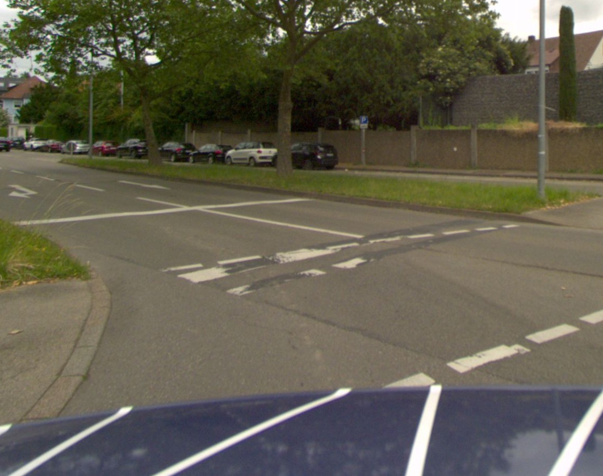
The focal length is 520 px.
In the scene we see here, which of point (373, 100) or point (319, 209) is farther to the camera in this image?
point (373, 100)

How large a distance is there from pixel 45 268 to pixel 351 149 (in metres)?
27.1

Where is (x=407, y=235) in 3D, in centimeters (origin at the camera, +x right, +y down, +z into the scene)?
(185, -1, 896)

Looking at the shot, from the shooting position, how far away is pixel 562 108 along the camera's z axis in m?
22.7

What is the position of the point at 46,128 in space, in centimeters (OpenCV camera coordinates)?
(-3101, -1455, 7455)

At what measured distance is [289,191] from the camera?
15.8 m

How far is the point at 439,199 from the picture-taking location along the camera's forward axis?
1241 centimetres

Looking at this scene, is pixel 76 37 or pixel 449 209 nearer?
pixel 449 209

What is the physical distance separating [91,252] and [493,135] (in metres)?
20.6

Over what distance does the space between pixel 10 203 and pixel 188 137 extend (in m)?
33.0

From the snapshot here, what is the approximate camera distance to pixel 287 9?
18041 millimetres

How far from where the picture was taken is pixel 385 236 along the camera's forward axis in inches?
356

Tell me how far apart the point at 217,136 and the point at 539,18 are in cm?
3625

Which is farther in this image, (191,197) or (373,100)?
(373,100)

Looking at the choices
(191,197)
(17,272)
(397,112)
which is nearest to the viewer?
(17,272)

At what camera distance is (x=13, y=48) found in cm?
2766

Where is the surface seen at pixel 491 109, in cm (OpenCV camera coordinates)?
(1071, -700, 2729)

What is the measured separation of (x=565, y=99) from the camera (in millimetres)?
22543

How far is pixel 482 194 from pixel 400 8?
238 inches

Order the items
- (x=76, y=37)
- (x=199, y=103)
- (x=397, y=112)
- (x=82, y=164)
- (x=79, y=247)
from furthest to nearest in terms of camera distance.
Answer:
(x=199, y=103) → (x=82, y=164) → (x=397, y=112) → (x=76, y=37) → (x=79, y=247)

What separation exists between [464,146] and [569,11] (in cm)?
875

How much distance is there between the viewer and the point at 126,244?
9224 mm

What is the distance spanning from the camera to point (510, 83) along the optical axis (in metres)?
26.1
